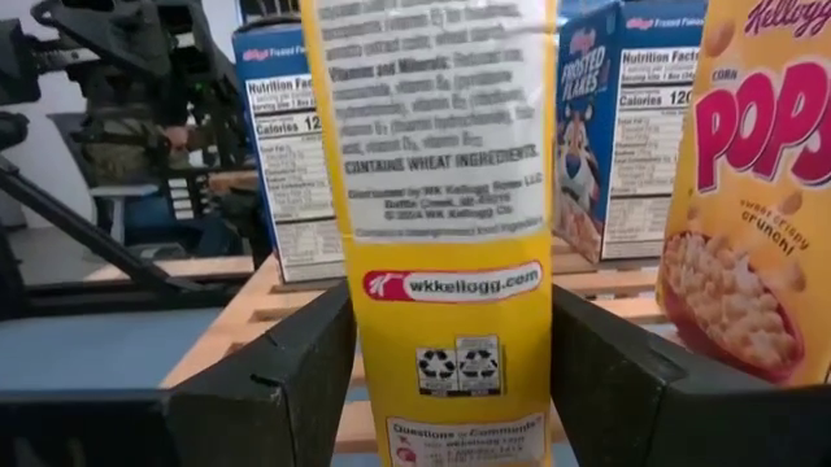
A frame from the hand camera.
the yellow cereal box seen at (745, 263) relative to the jaws, all three axes please
No need to be exact.

It needs 9 cm to the right, 0 cm up and 2 cm forward.

Should the TCP slide left or right to align with the blue cereal box seen at (627, 60)?

I'm going with right.

Would you say the end effector should go up or down, in its camera view, to point directly at the blue cereal box seen at (627, 60)?

Needs to go up.

How far forward along the gripper's axis does the blue cereal box seen at (627, 60) sit relative to the gripper's fingertips? No need to be exact.

9 cm in the pointing direction.

